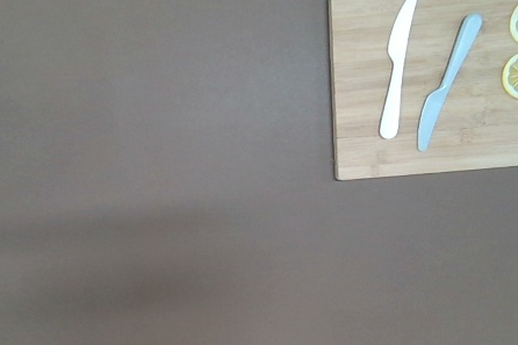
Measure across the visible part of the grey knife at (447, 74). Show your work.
Real size ≈ 17.0 cm
Edges: (417, 144), (475, 14)
Apparent size = √((475 - 417)² + (144 - 14)²) = 142 px
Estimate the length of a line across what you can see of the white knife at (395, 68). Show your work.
Real size ≈ 16.9 cm
Edges: (385, 138), (405, 0)
Apparent size = √((405 - 385)² + (138 - 0)²) = 139 px
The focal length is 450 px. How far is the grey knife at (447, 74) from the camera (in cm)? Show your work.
Depth = focal length × real size / apparent size = 450 × 17.0 / 142 = 53.9 cm
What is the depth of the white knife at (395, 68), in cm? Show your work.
Depth = focal length × real size / apparent size = 450 × 16.9 / 139 = 54.7 cm
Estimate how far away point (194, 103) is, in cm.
59.4
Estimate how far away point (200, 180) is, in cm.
61.2
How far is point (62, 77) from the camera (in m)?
0.592
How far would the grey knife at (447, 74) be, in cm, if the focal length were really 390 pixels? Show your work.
Depth = focal length × real size / apparent size = 390 × 17.0 / 142 = 46.7 cm
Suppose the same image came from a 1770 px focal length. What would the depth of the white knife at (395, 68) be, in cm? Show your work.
Depth = focal length × real size / apparent size = 1770 × 16.9 / 139 = 215.2 cm
